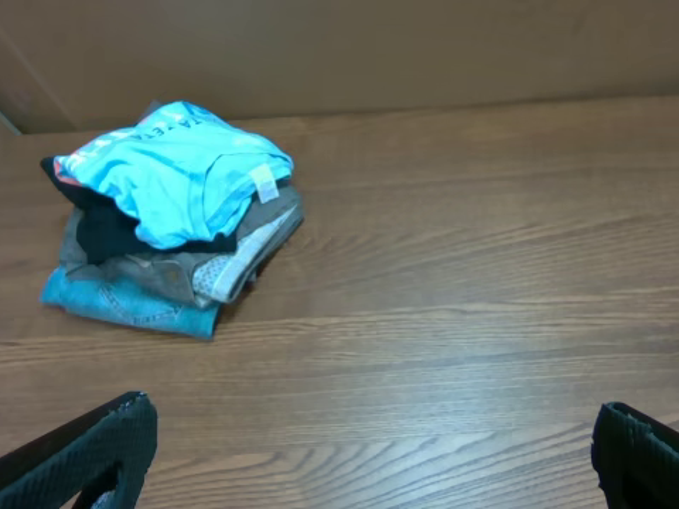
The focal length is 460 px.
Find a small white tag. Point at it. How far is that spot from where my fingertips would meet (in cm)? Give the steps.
Where the fingertips would meet: pixel (374, 418), depth ≈ 9.5 cm
Small white tag: pixel (268, 191), depth ≈ 60.4 cm
Forward = object depth - fingertip depth = 60.4 - 9.5 = 50.9 cm
Right of the fingertips ≈ -14.4 cm
Down from the fingertips ≈ -11.8 cm
Distance = √(forward² + right² + down²) = √(50.9² + (-14.4)² + (-11.8)²) = 54.2 cm
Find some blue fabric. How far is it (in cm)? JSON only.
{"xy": [170, 164], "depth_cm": 53.2}
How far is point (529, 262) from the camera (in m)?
0.65
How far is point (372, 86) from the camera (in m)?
0.75
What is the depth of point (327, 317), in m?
0.60
